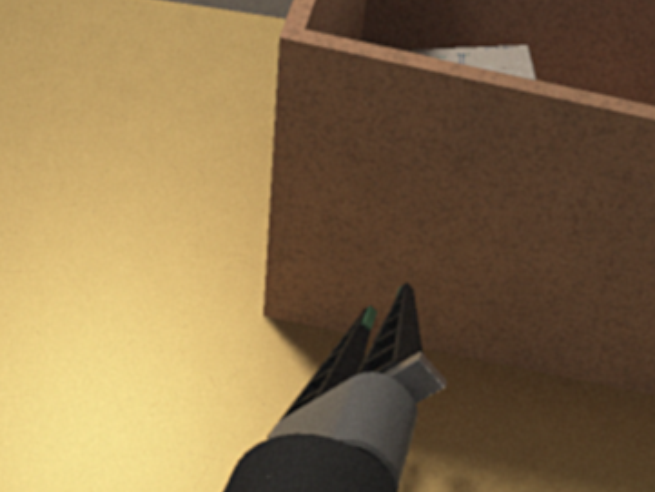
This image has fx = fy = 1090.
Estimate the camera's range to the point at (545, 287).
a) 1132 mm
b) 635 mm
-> b) 635 mm
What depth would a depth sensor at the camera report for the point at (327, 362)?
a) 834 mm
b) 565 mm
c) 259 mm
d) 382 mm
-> b) 565 mm
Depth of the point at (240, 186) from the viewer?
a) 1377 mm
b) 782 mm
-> b) 782 mm
